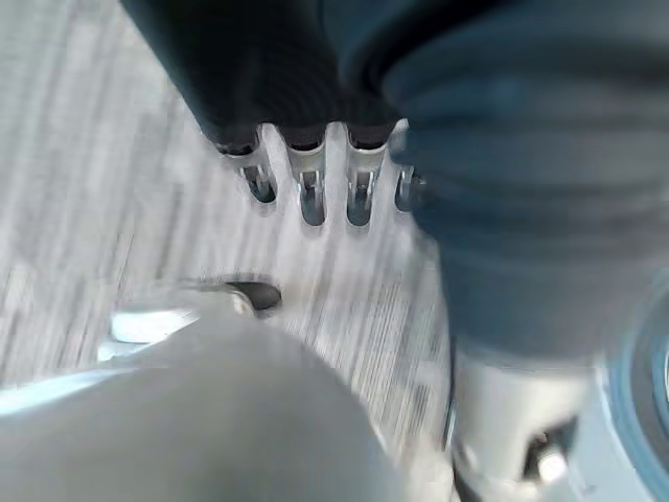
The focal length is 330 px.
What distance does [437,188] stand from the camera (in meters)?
0.085

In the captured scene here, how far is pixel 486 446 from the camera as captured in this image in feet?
0.491

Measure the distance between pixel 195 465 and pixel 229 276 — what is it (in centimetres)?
41.7

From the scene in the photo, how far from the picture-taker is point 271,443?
158 millimetres

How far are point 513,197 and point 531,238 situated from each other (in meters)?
0.012

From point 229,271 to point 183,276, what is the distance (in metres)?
0.068

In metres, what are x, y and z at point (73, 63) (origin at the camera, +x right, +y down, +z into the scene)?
(-0.380, -0.293, 0.461)

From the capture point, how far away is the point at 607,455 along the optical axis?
1.174 feet

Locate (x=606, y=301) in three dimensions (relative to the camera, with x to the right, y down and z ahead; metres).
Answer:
(0.070, 0.008, 0.087)

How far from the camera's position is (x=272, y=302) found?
0.533m

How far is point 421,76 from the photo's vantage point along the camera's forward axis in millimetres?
65

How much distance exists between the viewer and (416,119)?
7.4cm

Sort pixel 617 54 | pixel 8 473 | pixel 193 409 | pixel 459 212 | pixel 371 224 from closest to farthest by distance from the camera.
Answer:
1. pixel 617 54
2. pixel 459 212
3. pixel 8 473
4. pixel 193 409
5. pixel 371 224

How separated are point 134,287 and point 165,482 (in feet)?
1.473

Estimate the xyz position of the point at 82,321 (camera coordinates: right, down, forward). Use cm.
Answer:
(-38.0, 7.5, 48.1)

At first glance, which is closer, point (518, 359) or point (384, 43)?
point (384, 43)

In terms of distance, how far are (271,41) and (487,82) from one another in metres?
0.046

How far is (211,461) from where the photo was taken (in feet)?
0.448

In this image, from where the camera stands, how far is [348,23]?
0.064 m

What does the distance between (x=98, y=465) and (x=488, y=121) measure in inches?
6.49

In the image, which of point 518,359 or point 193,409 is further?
point 193,409

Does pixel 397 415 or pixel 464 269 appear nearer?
pixel 464 269

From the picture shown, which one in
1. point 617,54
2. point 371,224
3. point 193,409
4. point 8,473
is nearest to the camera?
point 617,54
